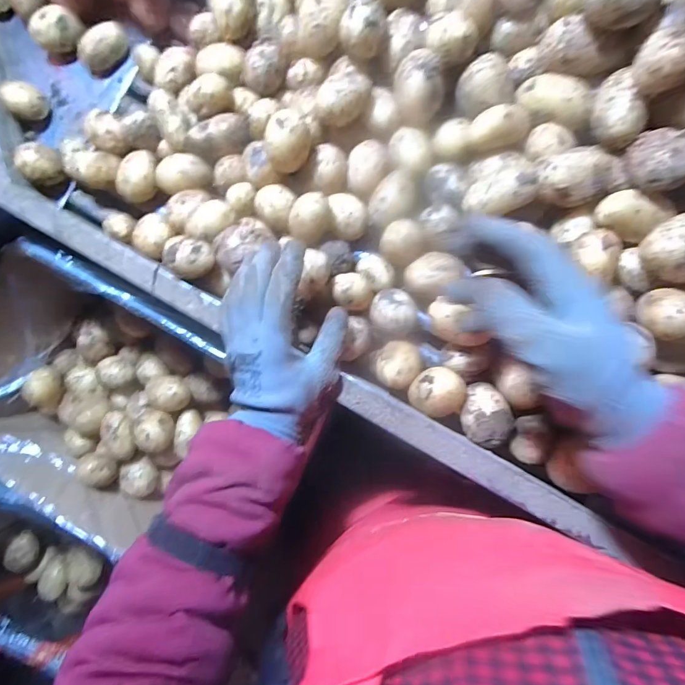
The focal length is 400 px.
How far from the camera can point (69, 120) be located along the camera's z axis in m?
0.507

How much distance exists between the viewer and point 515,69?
40.2 centimetres

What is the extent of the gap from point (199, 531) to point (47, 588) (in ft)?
1.757

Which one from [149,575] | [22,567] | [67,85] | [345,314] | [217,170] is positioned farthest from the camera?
[22,567]

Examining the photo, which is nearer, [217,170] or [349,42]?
[349,42]

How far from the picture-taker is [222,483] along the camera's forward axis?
29.8 cm

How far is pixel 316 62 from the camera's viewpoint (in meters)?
0.426

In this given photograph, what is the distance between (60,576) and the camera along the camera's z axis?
0.614m

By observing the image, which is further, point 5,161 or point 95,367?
point 95,367

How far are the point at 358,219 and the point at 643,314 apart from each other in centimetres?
26.3

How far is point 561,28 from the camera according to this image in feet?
1.172

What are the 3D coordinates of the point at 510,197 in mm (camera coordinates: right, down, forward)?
(144, -123, 350)

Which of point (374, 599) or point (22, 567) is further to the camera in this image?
point (22, 567)

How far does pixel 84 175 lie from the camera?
431 millimetres

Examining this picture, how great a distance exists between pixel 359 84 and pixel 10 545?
819 millimetres

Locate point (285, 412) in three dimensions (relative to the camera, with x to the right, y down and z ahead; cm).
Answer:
(-4.8, 5.9, 33.8)

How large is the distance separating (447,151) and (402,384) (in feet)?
0.760

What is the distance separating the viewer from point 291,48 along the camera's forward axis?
0.427 meters

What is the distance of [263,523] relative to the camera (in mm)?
313

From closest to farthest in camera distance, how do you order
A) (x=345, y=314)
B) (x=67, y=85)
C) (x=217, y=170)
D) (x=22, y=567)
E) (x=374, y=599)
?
(x=374, y=599)
(x=345, y=314)
(x=217, y=170)
(x=67, y=85)
(x=22, y=567)

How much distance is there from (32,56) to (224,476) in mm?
610

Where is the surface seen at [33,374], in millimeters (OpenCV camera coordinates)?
(-406, 43, 521)

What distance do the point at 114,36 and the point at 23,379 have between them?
427mm
